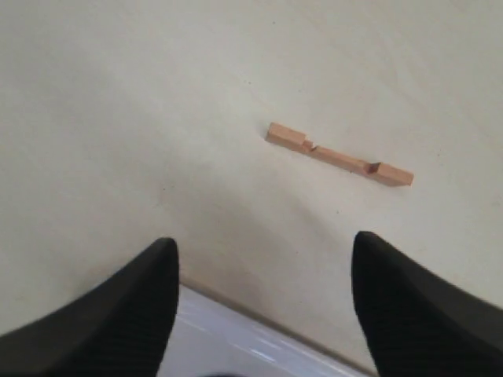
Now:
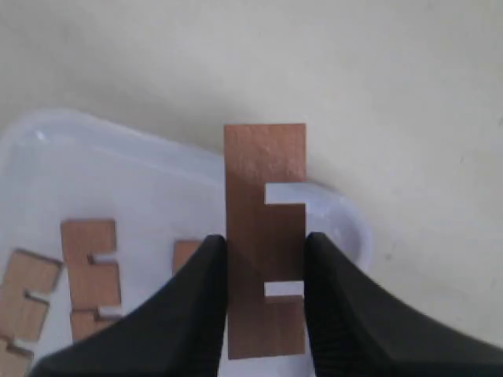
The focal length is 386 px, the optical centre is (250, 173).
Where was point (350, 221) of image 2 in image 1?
out of view
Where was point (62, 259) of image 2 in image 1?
out of view
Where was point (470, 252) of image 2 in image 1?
out of view
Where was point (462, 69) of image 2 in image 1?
out of view
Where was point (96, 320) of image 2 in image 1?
out of view
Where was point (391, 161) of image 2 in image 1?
hidden
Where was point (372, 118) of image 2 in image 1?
hidden
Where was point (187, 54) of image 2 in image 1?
[270, 226]
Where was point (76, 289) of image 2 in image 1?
out of view
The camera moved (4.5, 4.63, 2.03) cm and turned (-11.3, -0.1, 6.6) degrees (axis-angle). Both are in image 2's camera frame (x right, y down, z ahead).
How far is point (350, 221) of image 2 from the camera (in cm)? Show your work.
Match in image 1: out of view, so can't triangulate
Estimated depth ≈ 20.8 cm
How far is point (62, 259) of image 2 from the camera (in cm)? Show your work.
Match in image 1: out of view, so can't triangulate
Estimated depth ≈ 20.4 cm
